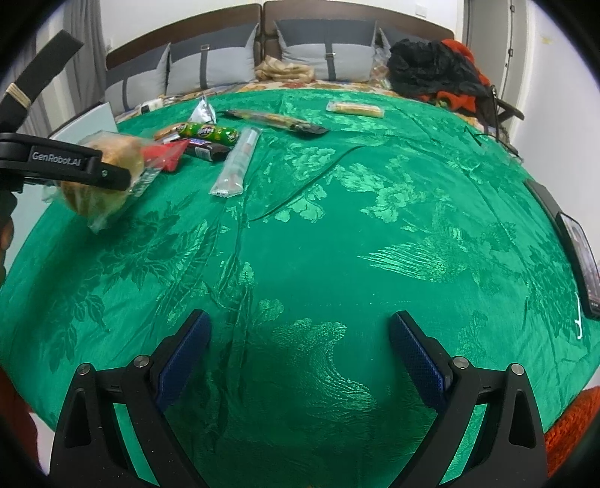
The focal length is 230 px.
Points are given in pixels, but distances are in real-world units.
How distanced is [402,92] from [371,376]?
48.01 inches

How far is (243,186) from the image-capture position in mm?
190

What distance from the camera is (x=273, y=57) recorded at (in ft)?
3.285

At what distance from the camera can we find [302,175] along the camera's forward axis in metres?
0.199

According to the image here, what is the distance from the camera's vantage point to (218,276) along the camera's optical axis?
13.2 centimetres

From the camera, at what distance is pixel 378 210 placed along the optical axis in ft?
0.553

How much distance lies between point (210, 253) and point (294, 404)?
0.103 m

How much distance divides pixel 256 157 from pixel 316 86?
37.01 inches

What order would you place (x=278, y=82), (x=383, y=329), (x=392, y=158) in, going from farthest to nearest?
(x=278, y=82) > (x=392, y=158) > (x=383, y=329)

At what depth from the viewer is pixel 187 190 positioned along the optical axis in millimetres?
193

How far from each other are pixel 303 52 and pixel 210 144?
116.9 cm

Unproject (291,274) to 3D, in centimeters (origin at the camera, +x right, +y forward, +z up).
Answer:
(-0.3, 13.3, -1.5)

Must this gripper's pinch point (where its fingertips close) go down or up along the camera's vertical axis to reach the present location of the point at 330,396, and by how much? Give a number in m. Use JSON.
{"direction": "down", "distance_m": 0.030}

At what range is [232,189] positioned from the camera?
0.172 metres

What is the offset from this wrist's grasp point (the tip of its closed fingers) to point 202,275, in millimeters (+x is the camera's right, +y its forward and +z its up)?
(-58, 3, 20)

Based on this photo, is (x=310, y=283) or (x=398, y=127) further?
(x=398, y=127)

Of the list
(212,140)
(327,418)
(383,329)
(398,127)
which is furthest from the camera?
(398,127)

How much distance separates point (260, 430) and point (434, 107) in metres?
0.738

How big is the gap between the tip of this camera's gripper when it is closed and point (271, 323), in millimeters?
21

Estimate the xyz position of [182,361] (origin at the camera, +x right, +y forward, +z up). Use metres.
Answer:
(-0.044, 0.075, -0.044)

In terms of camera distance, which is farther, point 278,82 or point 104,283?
point 278,82

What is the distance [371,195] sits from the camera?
0.595 feet

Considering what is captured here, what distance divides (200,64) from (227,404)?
1461 mm

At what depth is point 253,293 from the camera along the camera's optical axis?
12.5 centimetres

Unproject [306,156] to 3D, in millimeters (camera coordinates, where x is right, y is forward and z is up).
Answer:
(10, 225, 95)

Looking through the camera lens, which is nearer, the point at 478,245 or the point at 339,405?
the point at 339,405

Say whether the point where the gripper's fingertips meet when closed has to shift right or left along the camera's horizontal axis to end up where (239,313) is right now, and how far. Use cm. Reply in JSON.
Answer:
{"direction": "left", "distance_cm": 3.1}
